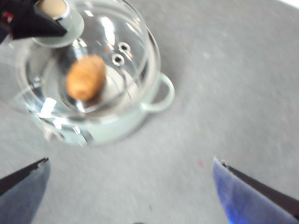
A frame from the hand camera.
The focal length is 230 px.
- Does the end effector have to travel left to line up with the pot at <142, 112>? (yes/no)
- no
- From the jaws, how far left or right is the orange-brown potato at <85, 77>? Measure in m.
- left by 0.087 m
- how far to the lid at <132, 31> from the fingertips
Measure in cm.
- roughly 34.9 cm
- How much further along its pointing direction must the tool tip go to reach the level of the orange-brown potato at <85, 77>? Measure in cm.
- roughly 29.3 cm
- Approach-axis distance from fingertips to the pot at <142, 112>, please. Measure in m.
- roughly 0.273 m
